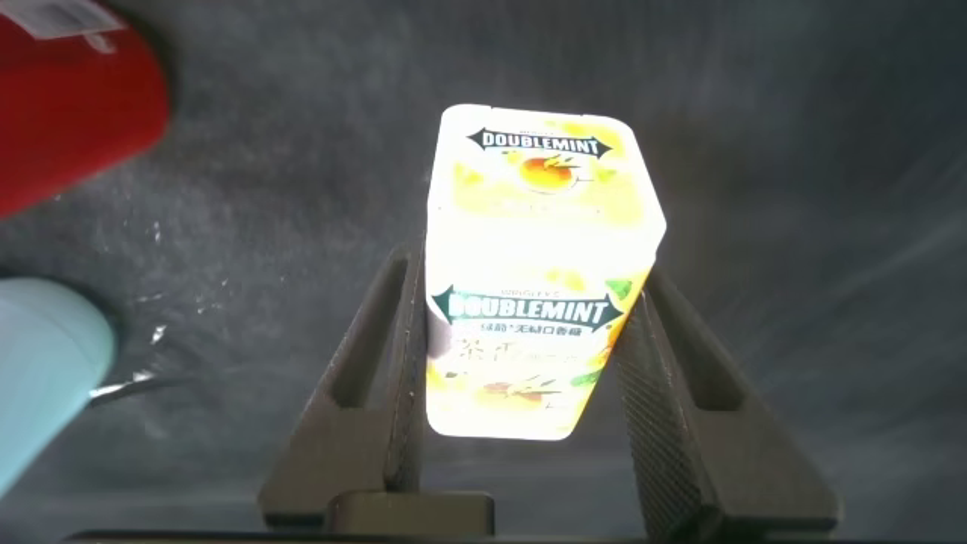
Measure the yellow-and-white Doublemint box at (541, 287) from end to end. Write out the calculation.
True size ≈ 8.1 cm
Opposite edges: (535, 439), (550, 114)
Size in the image = sqrt((550 - 535)^2 + (439 - 114)^2) = 325 px
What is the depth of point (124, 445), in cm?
31.4
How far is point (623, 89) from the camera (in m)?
0.168
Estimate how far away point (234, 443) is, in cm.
30.2
